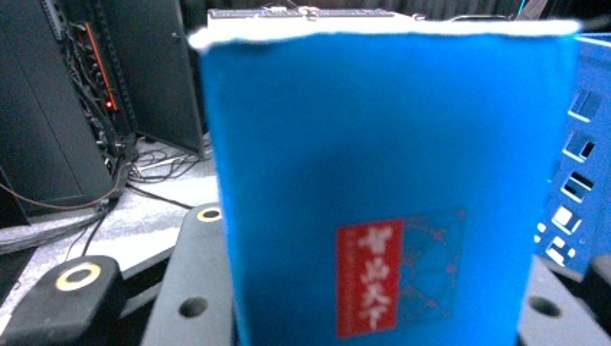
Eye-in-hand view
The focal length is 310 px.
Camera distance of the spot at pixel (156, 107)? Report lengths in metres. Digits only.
1.57
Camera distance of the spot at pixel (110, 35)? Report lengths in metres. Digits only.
1.46
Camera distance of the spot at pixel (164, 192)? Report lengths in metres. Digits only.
1.53
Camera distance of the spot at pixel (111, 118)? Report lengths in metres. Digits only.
1.57
